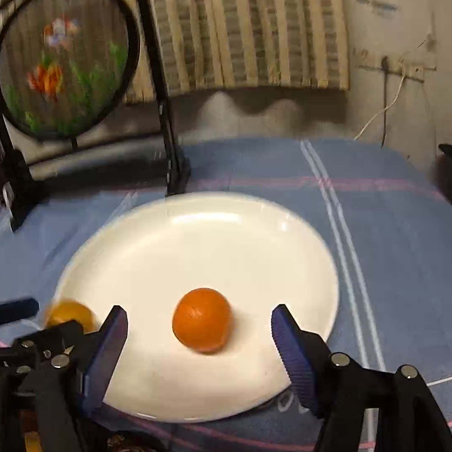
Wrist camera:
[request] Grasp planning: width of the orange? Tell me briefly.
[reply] Roughly 4.6 cm.
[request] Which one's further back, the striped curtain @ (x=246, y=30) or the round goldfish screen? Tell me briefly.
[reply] The striped curtain, I'd say.
